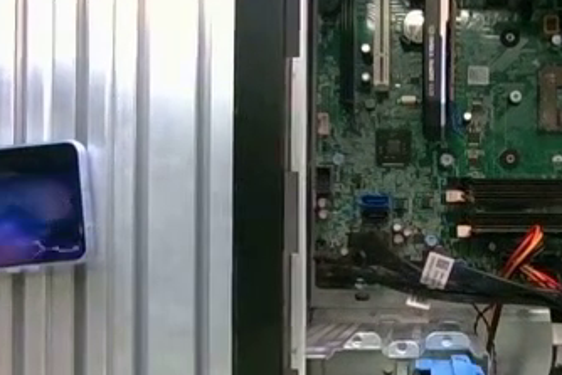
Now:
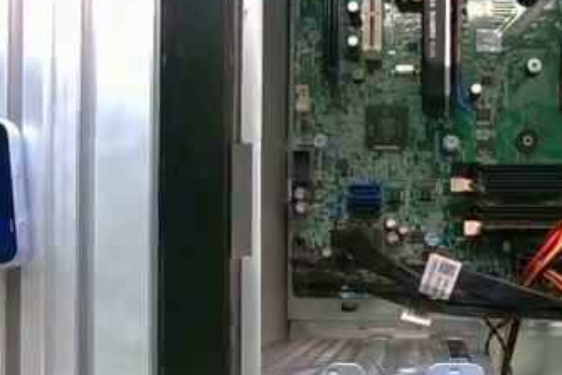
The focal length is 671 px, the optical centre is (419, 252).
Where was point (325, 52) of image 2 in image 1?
[343, 86]
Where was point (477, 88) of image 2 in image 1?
[468, 115]
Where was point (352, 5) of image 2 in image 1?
[365, 47]
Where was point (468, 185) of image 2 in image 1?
[461, 196]
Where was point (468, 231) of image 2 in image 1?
[460, 233]
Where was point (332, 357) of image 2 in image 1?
[349, 335]
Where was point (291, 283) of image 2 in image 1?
[314, 277]
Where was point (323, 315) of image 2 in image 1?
[340, 303]
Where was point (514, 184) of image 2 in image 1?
[498, 195]
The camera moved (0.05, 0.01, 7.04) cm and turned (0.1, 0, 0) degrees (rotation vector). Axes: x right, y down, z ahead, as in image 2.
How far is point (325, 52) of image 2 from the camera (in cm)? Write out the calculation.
In image 1: (343, 86)
Lens distortion: small
Corrected for the turn = (343, 86) rotated by (-0.1, 0, 0) degrees = (343, 87)
Disparity in y = 87 − 52 = 35 px
Pixels from centre = 87 − 252 = -165 px
Depth = (focal length × move down − pixels from centre × move ahead) / disparity = (671 × 0.01 − (-165) × 7.04) / 35 = (6.71 − (-1161.6)) / 35 = 1168.31 / 35 = 33.4 cm
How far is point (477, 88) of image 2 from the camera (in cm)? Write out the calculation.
In image 1: (468, 115)
Lens distortion: small
Corrected for the turn = (468, 115) rotated by (-0.1, 0, 0) degrees = (468, 116)
Disparity in y = 116 − 88 = 28 px
Pixels from centre = 116 − 252 = -136 px
Depth = (focal length × move down − pixels from centre × move ahead) / disparity = (671 × 0.01 − (-136) × 7.04) / 28 = (6.71 − (-957.44)) / 28 = 964.15 / 28 = 34.4 cm
